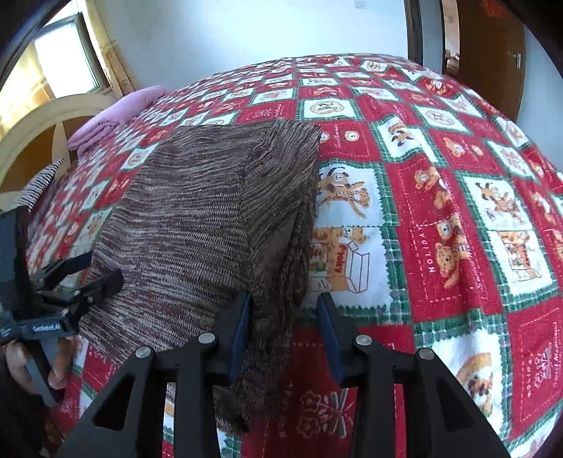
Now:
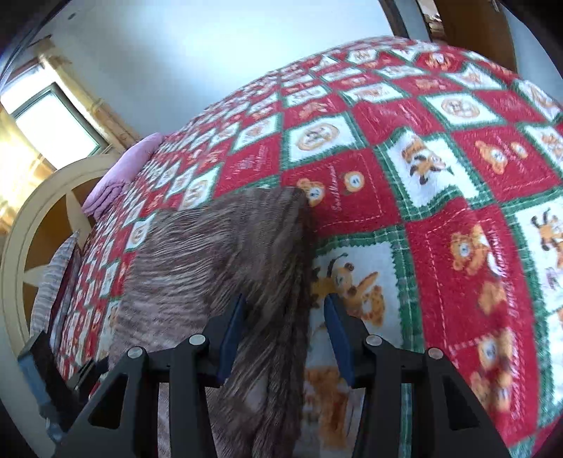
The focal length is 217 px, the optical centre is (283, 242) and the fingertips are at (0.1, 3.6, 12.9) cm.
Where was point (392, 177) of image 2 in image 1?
[379, 140]
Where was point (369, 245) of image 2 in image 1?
[359, 168]
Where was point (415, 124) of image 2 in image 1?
[402, 117]
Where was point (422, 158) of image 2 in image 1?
[402, 132]
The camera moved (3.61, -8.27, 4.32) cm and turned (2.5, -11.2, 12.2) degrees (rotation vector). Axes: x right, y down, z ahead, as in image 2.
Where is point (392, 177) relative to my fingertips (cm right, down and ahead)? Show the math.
Same point in image 1: (379, 140)
Lens distortion: too large to triangulate
Estimated depth: about 15.1 cm
Right of the camera: about 8.6 cm
Down from the camera: about -5.2 cm
From the fingertips = (right, down, depth) - fingertips = (8.6, -5.2, 15.1) - (0.1, 3.6, 12.9) = (8.5, -8.8, 2.2) cm
Would closing now pinch that exact spot? no
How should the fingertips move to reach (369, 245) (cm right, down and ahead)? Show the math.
Same point in image 1: (359, 168)
Lens distortion: too large to triangulate
Estimated depth: about 13.2 cm
Right of the camera: about 5.6 cm
Down from the camera: about 0.2 cm
From the fingertips = (right, down, depth) - fingertips = (5.6, 0.2, 13.2) - (0.1, 3.6, 12.9) = (5.5, -3.4, 0.3) cm
Would closing now pinch that exact spot? no
